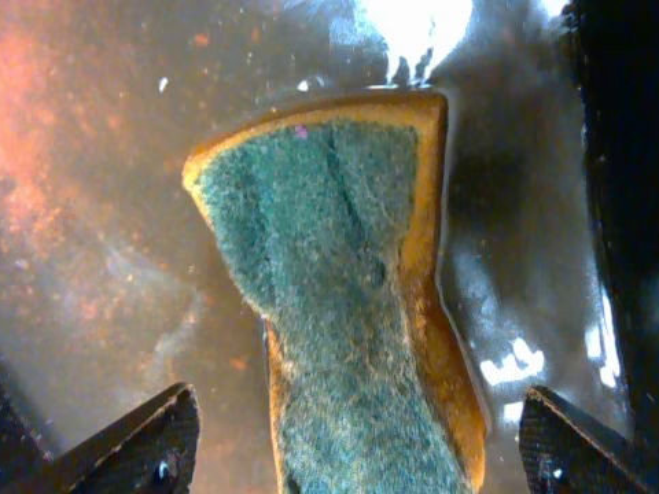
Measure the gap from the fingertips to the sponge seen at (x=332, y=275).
About 29 millimetres.
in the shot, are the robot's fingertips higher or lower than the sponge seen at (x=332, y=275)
Lower.
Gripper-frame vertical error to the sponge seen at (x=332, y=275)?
Up by 27 millimetres.
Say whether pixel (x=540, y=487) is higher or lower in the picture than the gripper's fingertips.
Lower.
